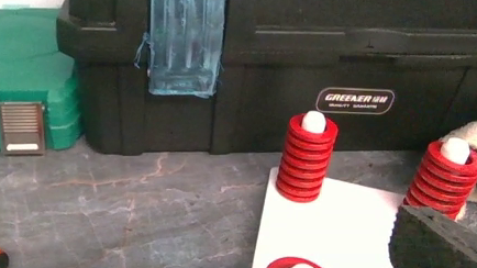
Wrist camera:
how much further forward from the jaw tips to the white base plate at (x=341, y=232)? 13.1 centimeters
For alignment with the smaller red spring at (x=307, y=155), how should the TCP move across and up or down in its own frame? right: 7.2 centimeters, down: 7.4 centimeters
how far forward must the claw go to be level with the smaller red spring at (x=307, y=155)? 15.5 centimeters
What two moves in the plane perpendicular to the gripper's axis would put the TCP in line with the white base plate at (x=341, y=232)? right: 9.2 centimeters, down: 11.5 centimeters
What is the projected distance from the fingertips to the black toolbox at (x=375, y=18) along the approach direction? 21.3 centimeters
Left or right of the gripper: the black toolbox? right
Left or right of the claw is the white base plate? right
